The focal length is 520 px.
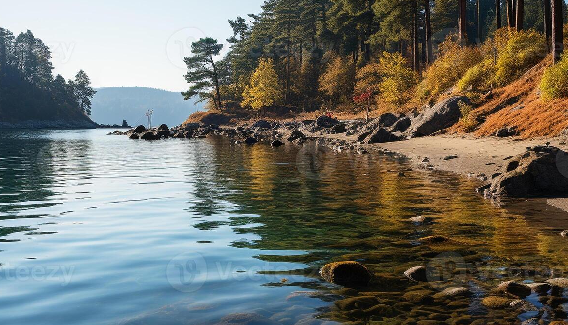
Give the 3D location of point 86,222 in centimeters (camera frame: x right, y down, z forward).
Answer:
(-423, 129, 1106)

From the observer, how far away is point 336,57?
78614 mm

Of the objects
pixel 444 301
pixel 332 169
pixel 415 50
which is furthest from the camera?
pixel 415 50

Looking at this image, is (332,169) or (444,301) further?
(332,169)

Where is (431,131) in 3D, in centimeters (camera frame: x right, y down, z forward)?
(921, -194, 3251)

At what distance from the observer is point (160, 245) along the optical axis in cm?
893

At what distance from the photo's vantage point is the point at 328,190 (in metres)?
15.3

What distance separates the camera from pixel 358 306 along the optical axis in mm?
5827

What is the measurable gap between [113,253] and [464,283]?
5389mm

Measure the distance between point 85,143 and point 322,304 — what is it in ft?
162

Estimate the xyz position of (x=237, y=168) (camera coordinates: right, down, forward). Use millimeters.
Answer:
(-2053, 289, 22875)

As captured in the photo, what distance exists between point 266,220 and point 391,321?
19.5 ft

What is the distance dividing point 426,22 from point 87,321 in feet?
152

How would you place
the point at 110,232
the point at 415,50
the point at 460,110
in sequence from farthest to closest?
the point at 415,50 > the point at 460,110 > the point at 110,232

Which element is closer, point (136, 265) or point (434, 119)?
point (136, 265)

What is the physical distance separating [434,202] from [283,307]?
25.4ft

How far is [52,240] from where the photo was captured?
9.29 metres

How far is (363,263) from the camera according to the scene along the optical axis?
758 cm

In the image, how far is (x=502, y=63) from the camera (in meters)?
32.3

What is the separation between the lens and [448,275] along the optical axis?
6.84m

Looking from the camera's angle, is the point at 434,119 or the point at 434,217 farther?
the point at 434,119

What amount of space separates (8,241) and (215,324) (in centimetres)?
574

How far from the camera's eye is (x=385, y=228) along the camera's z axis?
32.5 ft
